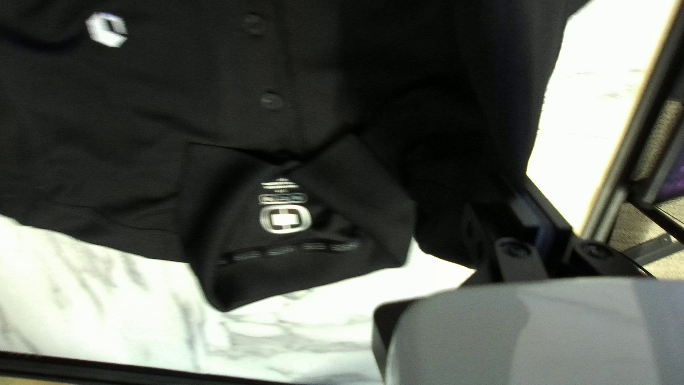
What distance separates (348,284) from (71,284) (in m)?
0.26

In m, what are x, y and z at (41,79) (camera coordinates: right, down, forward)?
(-0.212, -0.086, 0.270)

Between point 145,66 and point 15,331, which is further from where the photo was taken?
point 15,331

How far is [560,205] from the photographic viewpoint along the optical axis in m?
0.31

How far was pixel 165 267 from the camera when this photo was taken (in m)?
0.35

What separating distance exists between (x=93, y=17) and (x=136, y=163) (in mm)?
101

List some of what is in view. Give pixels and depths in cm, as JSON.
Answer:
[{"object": "t-shirt", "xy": [143, 106], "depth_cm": 27.4}]

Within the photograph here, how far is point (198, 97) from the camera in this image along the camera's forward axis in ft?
0.88

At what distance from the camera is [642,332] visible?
0.218ft

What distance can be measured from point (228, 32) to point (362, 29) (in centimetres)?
8.6

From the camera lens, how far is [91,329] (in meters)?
0.39

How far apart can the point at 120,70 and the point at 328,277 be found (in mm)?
215

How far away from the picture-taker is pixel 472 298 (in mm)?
74

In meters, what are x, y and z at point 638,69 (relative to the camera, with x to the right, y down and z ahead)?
(0.198, -0.089, 0.257)

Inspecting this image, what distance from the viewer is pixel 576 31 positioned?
0.25 m

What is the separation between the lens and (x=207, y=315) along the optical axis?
1.224ft

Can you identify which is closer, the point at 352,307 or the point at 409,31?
the point at 409,31

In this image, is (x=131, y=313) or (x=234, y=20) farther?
(x=131, y=313)
